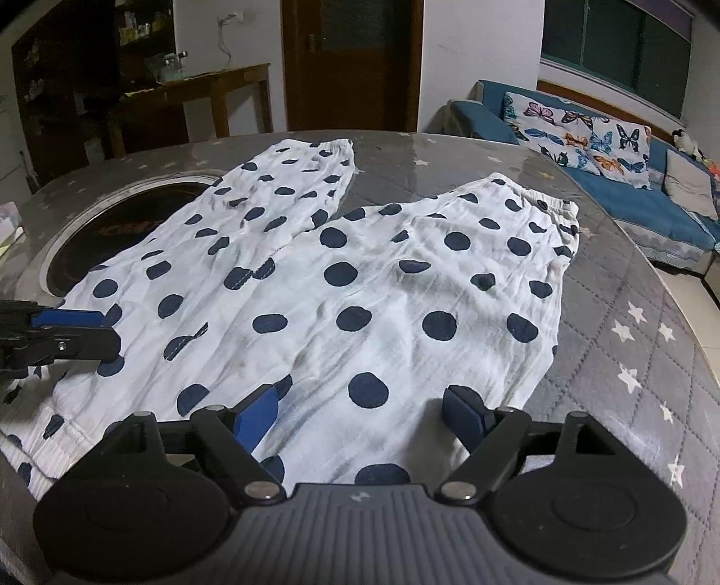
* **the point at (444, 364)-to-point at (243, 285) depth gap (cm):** 3.3
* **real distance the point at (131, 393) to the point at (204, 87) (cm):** 162.8
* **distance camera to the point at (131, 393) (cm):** 15.1
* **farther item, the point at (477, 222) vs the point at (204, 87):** point at (204, 87)
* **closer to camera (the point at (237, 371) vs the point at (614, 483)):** point at (614, 483)
